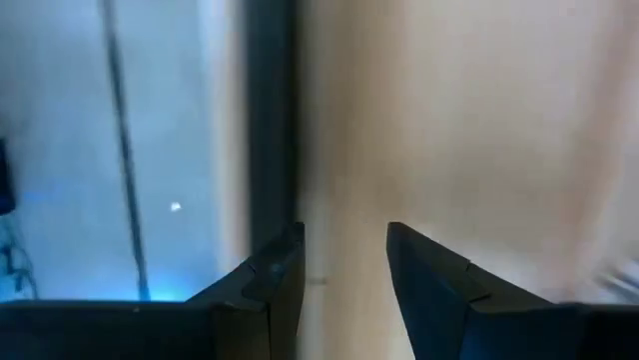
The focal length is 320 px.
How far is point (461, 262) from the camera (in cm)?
7.5
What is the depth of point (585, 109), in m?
0.08
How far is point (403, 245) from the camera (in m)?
0.09
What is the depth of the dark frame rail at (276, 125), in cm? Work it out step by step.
Actual size: about 1.7 cm
Opposite edges: (248, 126), (297, 125)
Size in pixels = sqrt((297 - 248)^2 + (126 - 125)^2) = 49 px
Distance from the camera = focal length * actual size / size in pixels = 320 * 1.7 / 49 = 11.1 cm
